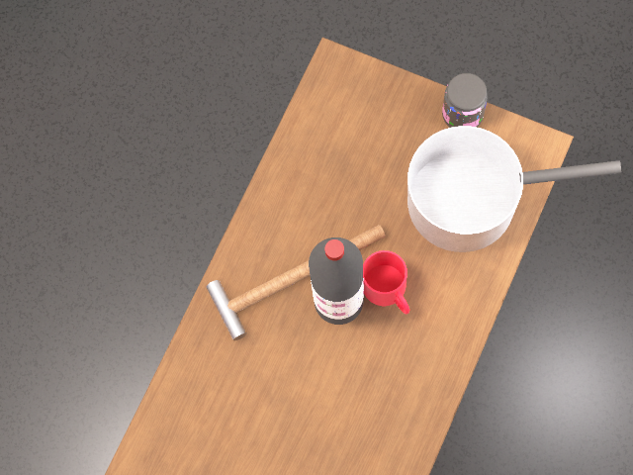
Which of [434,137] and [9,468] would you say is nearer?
[434,137]

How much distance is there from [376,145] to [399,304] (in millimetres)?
312

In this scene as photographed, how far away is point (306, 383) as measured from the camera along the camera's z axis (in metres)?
2.292

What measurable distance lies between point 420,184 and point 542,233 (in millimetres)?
767

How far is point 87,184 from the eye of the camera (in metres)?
3.156

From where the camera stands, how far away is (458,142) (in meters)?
2.364

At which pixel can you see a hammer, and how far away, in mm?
(270,287), 2322 mm

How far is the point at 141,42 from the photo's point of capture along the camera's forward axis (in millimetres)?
3267

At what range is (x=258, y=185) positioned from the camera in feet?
7.903

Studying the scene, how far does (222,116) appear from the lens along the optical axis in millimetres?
3198

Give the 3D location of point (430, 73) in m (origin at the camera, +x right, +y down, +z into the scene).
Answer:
(0.280, -0.401, 3.211)

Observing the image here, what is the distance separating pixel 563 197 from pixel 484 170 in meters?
0.757

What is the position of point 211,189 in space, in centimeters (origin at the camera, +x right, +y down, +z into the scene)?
(-25.2, -11.5, 314.0)

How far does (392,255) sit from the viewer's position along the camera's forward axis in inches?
89.98

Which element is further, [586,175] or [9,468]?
[9,468]

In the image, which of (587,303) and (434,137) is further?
(587,303)

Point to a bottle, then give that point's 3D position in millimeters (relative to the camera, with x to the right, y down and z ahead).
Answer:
[336, 280], at (32, 69, 2087)

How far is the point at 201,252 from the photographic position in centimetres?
309.2

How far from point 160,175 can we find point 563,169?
1.201m
